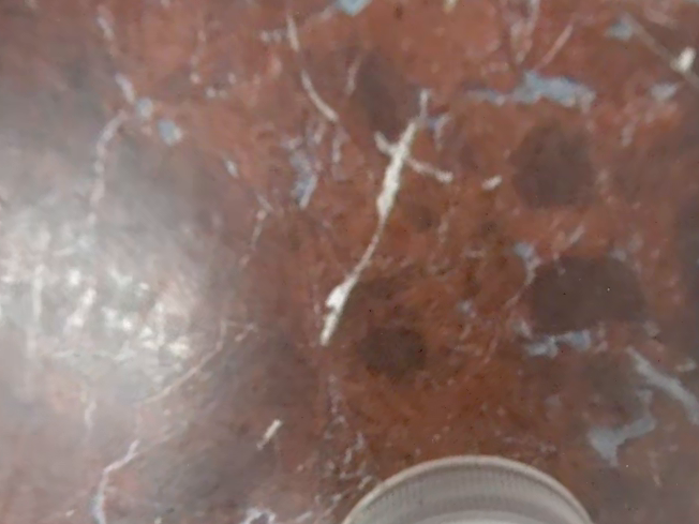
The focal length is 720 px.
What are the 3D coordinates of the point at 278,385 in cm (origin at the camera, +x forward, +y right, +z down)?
(9.6, -0.9, 1.6)

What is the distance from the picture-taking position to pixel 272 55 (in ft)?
0.276

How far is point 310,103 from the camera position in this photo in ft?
0.280

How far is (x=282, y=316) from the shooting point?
93 millimetres

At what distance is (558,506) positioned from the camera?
0.094m

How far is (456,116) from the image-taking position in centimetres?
8.5

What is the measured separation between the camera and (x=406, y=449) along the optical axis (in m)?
0.097

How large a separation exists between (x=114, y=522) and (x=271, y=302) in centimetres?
3.9

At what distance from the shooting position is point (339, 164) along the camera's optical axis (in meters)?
0.087

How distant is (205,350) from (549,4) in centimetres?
5.6

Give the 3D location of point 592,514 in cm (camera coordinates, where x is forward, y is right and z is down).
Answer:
(9.9, 3.6, 3.5)

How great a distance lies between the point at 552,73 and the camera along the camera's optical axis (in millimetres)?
83

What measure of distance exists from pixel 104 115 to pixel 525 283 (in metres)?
0.052

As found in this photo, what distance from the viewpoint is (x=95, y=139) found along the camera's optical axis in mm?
88

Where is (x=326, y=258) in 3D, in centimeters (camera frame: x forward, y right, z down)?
(9.0, -0.2, 0.0)

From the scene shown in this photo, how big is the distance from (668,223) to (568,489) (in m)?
0.037

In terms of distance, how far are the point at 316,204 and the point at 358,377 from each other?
0.86 inches
